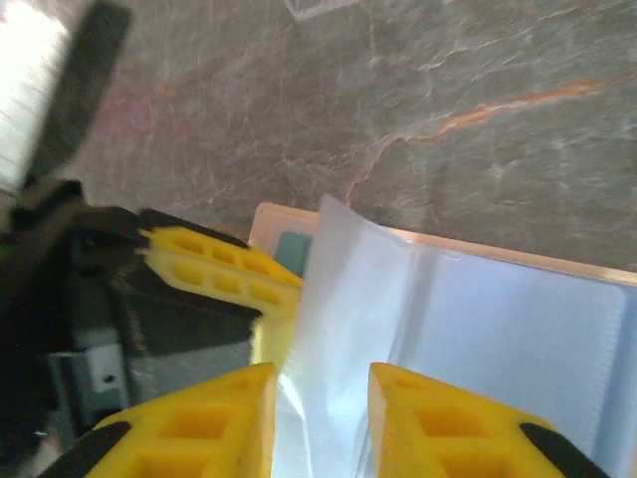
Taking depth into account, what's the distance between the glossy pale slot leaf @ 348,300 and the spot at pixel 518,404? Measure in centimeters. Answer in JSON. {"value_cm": 6.3}
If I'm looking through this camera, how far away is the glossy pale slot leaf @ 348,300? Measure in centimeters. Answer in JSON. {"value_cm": 13.9}
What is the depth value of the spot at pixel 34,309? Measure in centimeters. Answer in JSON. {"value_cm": 8.6}
